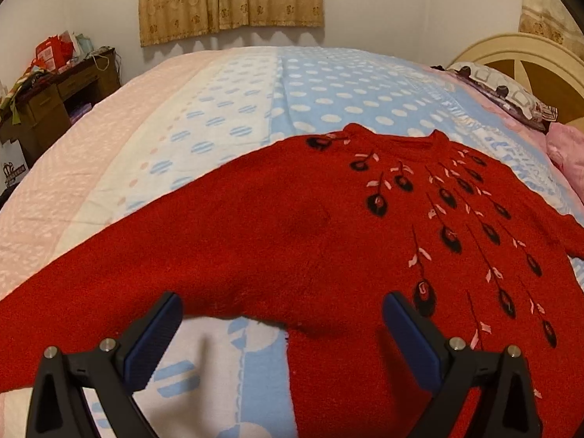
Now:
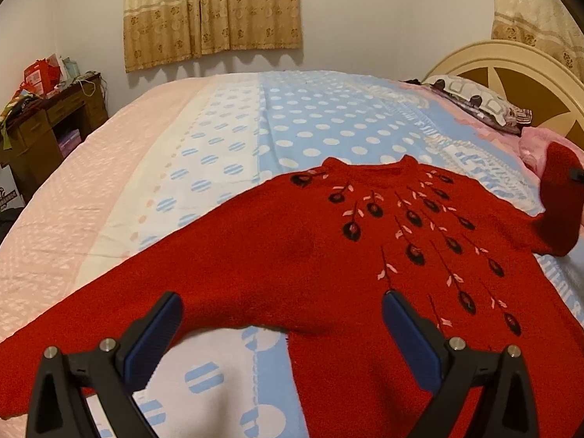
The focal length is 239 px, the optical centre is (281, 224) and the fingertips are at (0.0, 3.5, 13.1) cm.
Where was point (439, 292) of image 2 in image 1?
[477, 288]
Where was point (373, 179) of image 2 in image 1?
[401, 151]
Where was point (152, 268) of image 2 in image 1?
[132, 237]
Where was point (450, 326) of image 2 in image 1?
[490, 332]
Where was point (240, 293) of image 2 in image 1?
[230, 274]
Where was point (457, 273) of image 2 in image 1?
[497, 267]
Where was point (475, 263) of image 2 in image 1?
[514, 257]
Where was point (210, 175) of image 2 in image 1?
[214, 137]
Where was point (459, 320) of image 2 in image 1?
[499, 325]
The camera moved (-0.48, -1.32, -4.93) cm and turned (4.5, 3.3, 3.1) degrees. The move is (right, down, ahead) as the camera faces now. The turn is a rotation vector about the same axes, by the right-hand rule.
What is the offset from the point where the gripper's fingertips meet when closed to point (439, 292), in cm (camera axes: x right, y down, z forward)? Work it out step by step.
Same point in image 1: (477, 288)
Lens distortion: too large to triangulate
Depth ≈ 19.0 cm
Right of the camera ≈ 15.5 cm
Down from the camera ≈ 6.6 cm
Offset = (right, down, depth) - fingertips = (15.5, 6.6, 19.0) - (0.0, 3.5, 13.1) = (15.5, 3.1, 5.9) cm
Would closing now pinch that exact spot? no
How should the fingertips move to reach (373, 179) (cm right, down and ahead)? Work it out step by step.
Same point in image 1: (401, 151)
Lens distortion: too large to triangulate
Depth ≈ 32.9 cm
Right of the camera ≈ 13.7 cm
Down from the camera ≈ -6.6 cm
Offset = (right, down, depth) - fingertips = (13.7, -6.6, 32.9) - (0.0, 3.5, 13.1) = (13.7, -10.1, 19.8) cm
Would closing now pinch that exact spot? no
